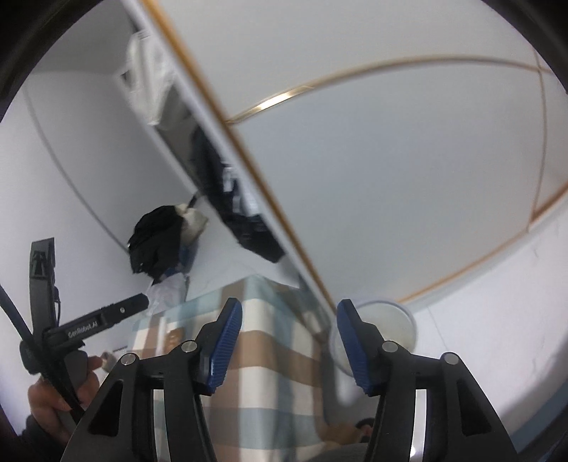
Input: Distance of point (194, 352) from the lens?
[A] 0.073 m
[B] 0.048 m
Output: [A] 0.073 m
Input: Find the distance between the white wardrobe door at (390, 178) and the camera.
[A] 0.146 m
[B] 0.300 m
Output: [B] 0.300 m
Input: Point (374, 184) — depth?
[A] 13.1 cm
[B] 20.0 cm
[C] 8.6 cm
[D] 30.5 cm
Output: [D] 30.5 cm
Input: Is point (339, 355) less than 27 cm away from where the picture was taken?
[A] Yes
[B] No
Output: [B] No
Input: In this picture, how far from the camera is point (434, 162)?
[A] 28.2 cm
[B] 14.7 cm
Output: [A] 28.2 cm
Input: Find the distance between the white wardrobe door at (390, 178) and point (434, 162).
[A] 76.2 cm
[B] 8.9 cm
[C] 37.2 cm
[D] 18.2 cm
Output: [B] 8.9 cm
